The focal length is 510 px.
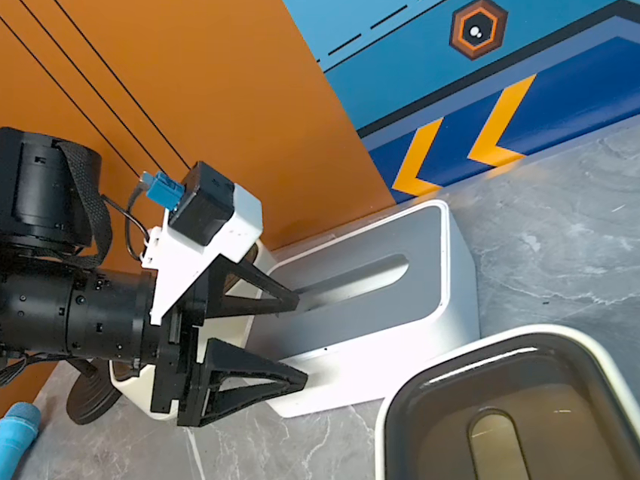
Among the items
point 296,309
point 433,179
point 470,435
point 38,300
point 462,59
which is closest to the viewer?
point 470,435

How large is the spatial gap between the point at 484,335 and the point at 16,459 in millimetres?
600

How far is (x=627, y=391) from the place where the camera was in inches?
8.67

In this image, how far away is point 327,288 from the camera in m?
0.413

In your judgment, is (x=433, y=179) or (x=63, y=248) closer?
(x=63, y=248)

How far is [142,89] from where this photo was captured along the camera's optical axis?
0.573 meters

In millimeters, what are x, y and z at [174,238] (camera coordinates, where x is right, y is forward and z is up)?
(-83, 284, 0)

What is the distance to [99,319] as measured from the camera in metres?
0.313

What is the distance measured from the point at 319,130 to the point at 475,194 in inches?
6.83

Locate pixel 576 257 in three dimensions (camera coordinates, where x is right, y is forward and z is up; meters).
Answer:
(0.183, 0.379, -0.014)

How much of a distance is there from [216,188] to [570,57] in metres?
0.348

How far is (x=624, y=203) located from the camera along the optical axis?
392 mm

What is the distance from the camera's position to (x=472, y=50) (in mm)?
484

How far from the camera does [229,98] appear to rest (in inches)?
21.97

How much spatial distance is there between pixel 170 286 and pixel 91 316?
59 millimetres

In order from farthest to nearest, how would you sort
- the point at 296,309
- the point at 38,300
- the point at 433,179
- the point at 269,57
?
the point at 433,179, the point at 269,57, the point at 296,309, the point at 38,300

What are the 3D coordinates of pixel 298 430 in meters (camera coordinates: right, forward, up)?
(-0.018, 0.401, -0.147)

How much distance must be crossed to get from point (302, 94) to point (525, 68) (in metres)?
0.207

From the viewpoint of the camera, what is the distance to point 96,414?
0.594 metres

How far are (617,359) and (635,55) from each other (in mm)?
270

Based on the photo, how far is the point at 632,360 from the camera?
0.989ft

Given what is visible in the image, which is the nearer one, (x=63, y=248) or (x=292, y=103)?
(x=63, y=248)

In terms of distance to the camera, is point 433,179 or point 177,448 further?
point 433,179
